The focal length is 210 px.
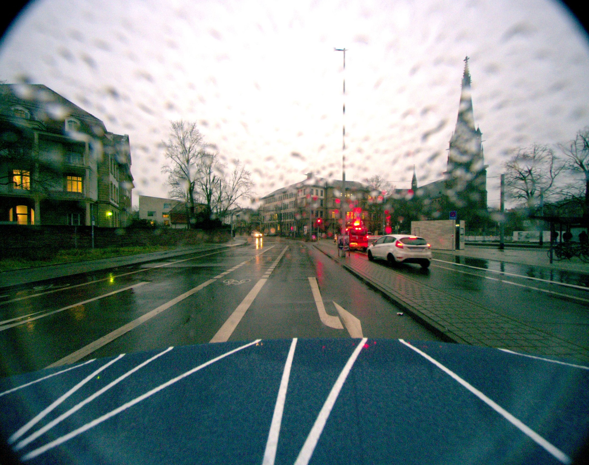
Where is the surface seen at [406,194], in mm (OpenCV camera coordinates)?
(36481, -13374, 68153)

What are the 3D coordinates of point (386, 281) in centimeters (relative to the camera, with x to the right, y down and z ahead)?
(284, 145, 645)

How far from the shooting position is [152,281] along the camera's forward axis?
784 cm

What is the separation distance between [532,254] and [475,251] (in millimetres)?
3350

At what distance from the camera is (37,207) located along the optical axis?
2744 cm

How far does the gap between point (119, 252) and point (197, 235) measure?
15.4 meters

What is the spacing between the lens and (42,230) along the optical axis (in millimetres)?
19252

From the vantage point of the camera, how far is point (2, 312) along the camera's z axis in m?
4.83

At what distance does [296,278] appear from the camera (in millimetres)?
7844

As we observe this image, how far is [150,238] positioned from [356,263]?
2586 cm

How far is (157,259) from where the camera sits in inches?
541

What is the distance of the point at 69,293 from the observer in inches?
253

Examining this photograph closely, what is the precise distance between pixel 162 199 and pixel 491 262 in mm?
92519

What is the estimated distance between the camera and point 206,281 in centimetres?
759

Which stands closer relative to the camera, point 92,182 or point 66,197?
point 66,197

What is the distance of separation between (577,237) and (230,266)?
36497 millimetres

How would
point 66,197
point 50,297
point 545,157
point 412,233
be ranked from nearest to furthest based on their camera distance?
point 50,297 < point 412,233 < point 66,197 < point 545,157

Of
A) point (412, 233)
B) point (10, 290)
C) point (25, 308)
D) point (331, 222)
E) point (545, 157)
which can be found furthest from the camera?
point (331, 222)

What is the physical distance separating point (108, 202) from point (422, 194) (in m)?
77.3

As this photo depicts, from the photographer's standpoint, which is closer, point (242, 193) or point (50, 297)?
point (50, 297)

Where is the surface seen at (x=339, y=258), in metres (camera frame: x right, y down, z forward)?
(2.55, 1.39, 11.99)

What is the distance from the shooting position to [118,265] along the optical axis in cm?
1132

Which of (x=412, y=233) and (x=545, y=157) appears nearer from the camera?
(x=412, y=233)
